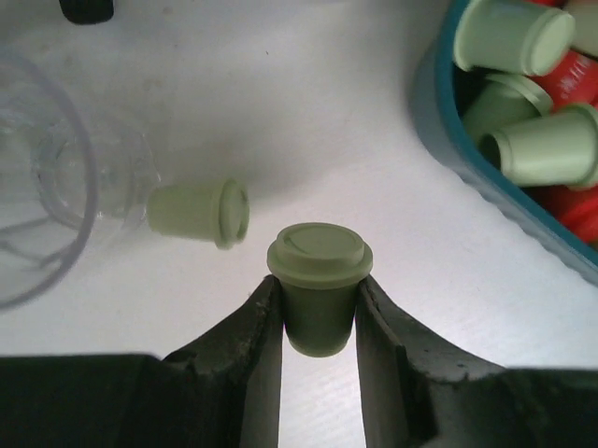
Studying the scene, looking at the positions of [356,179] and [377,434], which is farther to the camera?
[356,179]

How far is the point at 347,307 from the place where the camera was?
122 millimetres

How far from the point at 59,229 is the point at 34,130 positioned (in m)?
0.050

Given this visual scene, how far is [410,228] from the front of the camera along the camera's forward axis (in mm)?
198

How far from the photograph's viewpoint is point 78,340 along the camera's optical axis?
7.81 inches

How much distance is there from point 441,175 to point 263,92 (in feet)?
0.336

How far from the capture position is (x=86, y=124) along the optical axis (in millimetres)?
180

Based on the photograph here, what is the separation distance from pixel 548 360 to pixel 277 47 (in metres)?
0.234

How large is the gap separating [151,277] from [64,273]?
46 mm

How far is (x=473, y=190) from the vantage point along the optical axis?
7.67 inches

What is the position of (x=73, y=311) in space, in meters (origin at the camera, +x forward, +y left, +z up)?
(0.196, 0.123, -0.046)

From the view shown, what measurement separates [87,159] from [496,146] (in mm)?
192

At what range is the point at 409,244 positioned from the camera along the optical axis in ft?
0.655

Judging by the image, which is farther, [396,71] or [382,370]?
[396,71]

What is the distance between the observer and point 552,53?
148 mm

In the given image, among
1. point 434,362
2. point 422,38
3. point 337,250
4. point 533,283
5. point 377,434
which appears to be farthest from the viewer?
point 533,283

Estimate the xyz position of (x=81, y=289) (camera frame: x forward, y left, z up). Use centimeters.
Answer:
(19.4, 11.7, -3.4)

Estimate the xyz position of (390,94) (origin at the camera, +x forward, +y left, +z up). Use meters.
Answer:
(0.186, -0.046, 0.067)

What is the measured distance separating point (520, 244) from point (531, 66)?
0.095 meters

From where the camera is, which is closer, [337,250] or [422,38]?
[337,250]

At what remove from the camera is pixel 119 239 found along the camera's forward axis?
19.1cm

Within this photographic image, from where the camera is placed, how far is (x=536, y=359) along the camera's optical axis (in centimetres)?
21.4

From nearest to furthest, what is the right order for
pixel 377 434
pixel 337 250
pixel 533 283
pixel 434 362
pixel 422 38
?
pixel 434 362, pixel 377 434, pixel 337 250, pixel 422 38, pixel 533 283
